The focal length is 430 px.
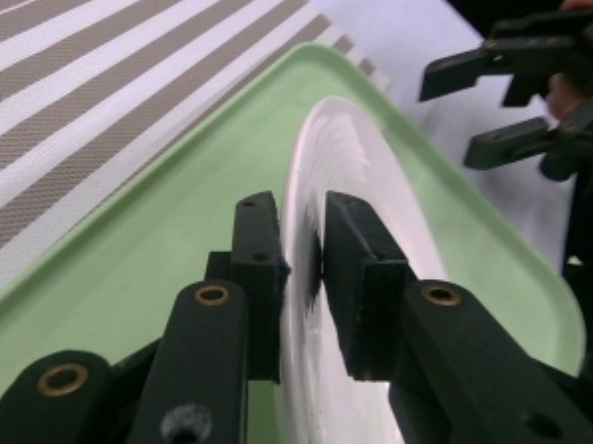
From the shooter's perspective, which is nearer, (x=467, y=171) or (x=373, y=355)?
(x=373, y=355)

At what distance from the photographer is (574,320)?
1.009 feet

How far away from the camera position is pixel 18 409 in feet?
0.157

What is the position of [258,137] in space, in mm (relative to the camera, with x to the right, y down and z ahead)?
(-21, -45, 229)

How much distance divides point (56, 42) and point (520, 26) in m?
0.264

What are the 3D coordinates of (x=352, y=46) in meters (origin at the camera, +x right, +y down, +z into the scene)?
(0.039, -0.128, 0.318)

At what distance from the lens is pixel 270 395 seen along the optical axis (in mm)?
175

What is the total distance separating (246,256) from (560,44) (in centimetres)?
26.8

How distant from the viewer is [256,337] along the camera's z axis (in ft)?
0.263

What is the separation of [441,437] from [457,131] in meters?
0.319

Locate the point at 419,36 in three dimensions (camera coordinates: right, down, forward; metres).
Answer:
(0.103, -0.158, 0.377)

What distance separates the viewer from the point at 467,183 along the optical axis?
0.990 ft

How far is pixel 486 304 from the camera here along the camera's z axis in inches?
11.02

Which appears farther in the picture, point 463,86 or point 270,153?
point 463,86

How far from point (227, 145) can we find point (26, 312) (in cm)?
11.8

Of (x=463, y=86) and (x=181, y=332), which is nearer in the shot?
(x=181, y=332)

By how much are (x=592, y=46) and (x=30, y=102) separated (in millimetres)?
296

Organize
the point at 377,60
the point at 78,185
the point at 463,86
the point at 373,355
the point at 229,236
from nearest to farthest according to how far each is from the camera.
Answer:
1. the point at 373,355
2. the point at 78,185
3. the point at 229,236
4. the point at 463,86
5. the point at 377,60

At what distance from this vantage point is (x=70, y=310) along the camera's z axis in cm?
14.7

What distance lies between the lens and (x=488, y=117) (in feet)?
1.265

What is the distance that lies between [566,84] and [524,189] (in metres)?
0.111

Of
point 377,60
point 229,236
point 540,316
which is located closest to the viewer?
point 229,236

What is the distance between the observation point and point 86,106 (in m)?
0.185
